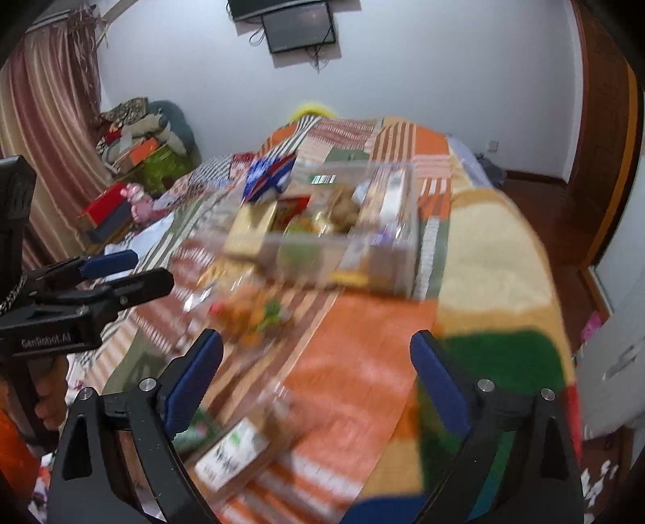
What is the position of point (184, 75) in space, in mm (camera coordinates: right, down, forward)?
(-914, -1331, 1161)

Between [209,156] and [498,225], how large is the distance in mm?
1912

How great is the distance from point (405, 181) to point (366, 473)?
0.856ft

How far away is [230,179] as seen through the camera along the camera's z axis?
102.1 cm

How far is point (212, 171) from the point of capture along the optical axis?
1027 mm

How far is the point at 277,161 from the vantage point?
285 millimetres

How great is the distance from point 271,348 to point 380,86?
5.157 ft

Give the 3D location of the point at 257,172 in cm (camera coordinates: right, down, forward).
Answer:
(-7.2, -11.8, 28.9)

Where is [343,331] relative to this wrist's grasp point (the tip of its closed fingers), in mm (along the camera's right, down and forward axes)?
(25, 23, 95)

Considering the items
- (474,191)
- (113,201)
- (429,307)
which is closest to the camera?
(429,307)

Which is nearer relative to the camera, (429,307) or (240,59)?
(429,307)

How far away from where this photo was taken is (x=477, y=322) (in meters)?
0.198

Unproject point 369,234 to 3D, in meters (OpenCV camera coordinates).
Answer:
(0.045, -0.027, 0.205)

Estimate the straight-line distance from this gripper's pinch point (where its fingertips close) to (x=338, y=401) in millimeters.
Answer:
85

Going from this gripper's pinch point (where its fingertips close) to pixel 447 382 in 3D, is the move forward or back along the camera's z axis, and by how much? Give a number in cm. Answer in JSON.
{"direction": "back", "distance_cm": 5.8}

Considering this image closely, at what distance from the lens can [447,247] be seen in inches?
10.31

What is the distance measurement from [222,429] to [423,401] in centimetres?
16.3

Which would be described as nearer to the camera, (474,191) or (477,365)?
(477,365)

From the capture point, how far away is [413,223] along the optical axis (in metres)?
0.201

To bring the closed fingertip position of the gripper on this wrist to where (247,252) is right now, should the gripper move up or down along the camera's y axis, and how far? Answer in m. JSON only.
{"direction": "up", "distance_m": 0.054}

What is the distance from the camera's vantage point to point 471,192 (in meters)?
0.326

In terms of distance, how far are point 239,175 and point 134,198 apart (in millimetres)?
519

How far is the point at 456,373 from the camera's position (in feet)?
0.234

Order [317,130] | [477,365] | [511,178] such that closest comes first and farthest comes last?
1. [477,365]
2. [317,130]
3. [511,178]

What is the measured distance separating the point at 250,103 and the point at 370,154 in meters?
1.199

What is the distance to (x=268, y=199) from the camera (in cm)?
29.5
